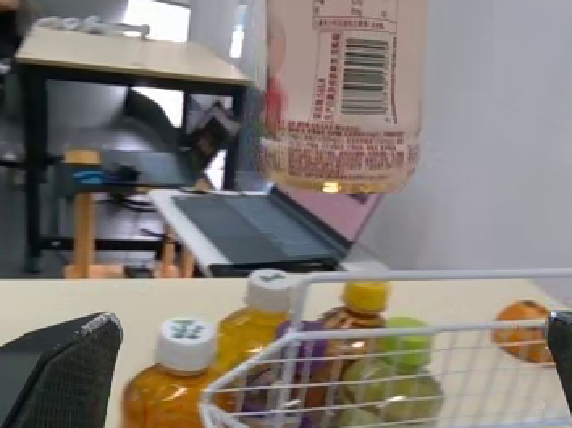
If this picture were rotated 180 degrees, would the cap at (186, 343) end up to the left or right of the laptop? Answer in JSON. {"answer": "right"}
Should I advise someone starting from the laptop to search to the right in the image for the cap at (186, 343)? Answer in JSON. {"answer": "no"}
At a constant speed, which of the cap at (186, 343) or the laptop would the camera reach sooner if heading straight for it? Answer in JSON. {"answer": "the cap"}
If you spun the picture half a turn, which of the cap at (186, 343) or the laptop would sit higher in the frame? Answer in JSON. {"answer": "the cap"}
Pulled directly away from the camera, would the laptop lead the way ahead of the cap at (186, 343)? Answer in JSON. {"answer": "yes"}
